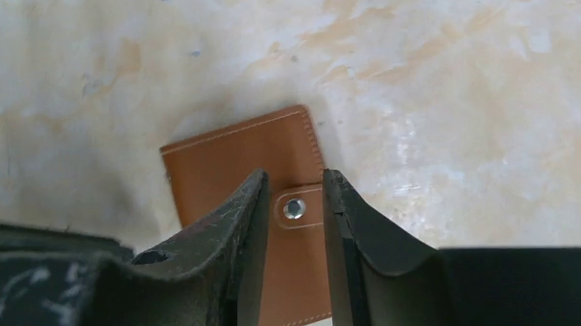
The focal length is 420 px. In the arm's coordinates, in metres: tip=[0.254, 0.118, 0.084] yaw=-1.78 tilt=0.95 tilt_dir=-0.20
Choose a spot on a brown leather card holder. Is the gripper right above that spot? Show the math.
Brown leather card holder: at (270, 143)
Going straight down, the gripper lands at: (301, 170)
Gap right in the picture ≈ -0.015 m
Gap up in the picture ≈ 0.014 m
Picture right, in the arm's axes = (cos(yaw), sin(yaw)) = (cos(-1.78), sin(-1.78)) = (-0.208, -0.978)
Picture up, in the arm's axes = (-sin(yaw), cos(yaw)) = (0.978, -0.208)
Move = gap right · picture right + gap up · picture up = -0.015 · (-0.208, -0.978) + 0.014 · (0.978, -0.208) = (0.017, 0.012) m
New position = tip + move = (0.254, 0.118) + (0.017, 0.012) = (0.271, 0.130) m
Distance to move = √(0.017² + 0.012²) = 0.021 m
Lined up (within 0.02 m)? 0.021 ≥ 0.02, so no
